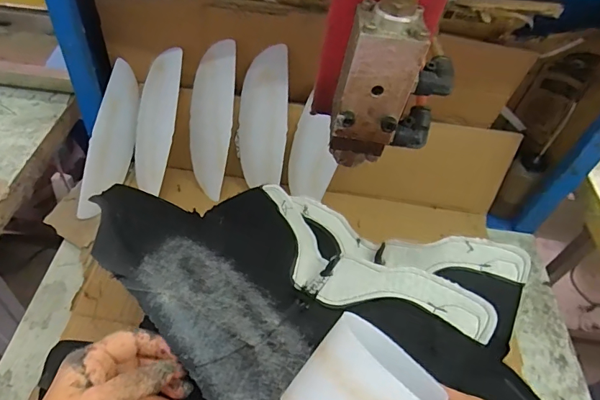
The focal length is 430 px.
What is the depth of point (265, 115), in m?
0.575
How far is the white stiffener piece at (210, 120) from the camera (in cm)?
60.4
